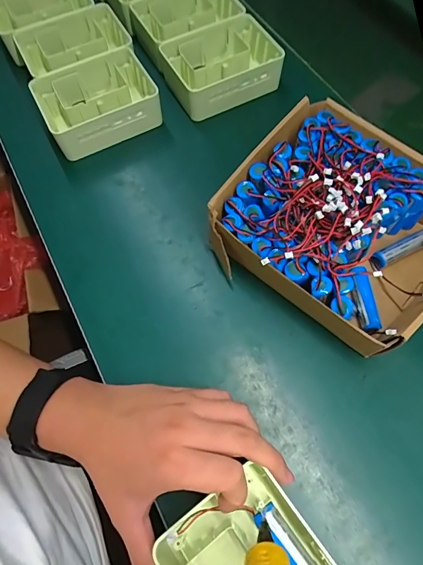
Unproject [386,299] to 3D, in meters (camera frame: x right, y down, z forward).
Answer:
(0.185, 0.018, 0.385)

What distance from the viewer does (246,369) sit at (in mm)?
359

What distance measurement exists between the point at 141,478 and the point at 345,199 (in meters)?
0.294

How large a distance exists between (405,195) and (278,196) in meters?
0.124

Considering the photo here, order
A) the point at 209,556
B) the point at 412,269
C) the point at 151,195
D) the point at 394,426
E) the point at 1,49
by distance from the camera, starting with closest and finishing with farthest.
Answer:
the point at 209,556 < the point at 394,426 < the point at 412,269 < the point at 151,195 < the point at 1,49

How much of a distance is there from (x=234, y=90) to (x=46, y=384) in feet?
1.353

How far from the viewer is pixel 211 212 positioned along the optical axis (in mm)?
352

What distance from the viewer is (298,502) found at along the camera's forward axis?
317 millimetres

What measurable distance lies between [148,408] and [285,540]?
0.147 metres

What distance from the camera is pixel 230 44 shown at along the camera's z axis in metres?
0.524

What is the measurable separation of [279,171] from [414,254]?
17.5cm

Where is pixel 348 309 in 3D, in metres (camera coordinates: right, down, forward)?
(0.118, 0.024, 0.315)

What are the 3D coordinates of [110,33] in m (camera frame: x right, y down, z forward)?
(-0.157, -0.385, 0.564)

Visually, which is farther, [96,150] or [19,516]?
[96,150]

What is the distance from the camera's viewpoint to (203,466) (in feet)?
0.854

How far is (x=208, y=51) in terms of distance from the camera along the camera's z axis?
0.515 meters

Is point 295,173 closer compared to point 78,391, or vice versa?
point 78,391

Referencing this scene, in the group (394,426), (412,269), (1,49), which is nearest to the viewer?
(394,426)

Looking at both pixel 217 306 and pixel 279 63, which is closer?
pixel 217 306

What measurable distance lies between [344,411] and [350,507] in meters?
0.078

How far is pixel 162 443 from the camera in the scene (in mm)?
274

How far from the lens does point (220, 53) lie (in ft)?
1.731

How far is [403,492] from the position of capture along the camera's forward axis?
1.030 feet
